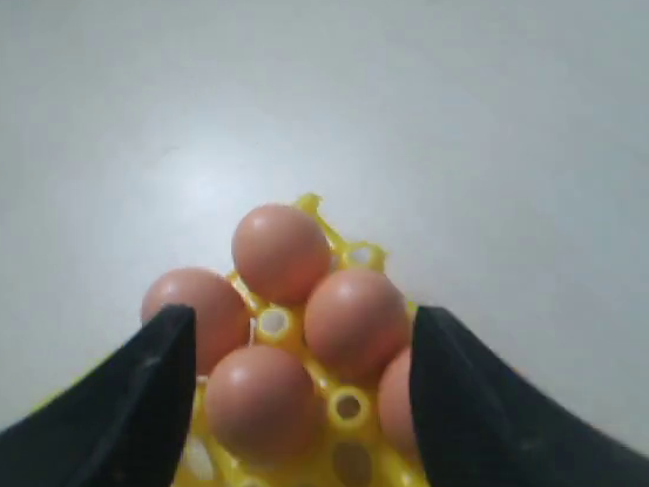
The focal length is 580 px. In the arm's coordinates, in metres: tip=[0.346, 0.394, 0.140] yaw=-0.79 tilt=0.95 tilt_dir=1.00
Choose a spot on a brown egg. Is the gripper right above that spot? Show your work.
Brown egg: pixel (281, 247)
Going straight down, the gripper lands at: (387, 434)
Gap right in the picture: about -0.037 m
Gap up in the picture: about 0.072 m
Picture right, in the arm's axes = (cos(yaw), sin(yaw)) = (cos(-0.79), sin(-0.79)) = (0.704, -0.710)
Picture up, in the arm's axes = (-sin(yaw), cos(yaw)) = (0.710, 0.704)
Move = gap right * picture right + gap up * picture up = -0.037 * (0.704, -0.710) + 0.072 * (0.710, 0.704) = (0.025, 0.077) m
Goal = tip + move = (0.346, 0.394) + (0.025, 0.077) = (0.371, 0.471) m
Distance to move = sqrt(0.025^2 + 0.077^2) = 0.081 m
Lined up (within 0.02 m)? 0.081 >= 0.02, so no
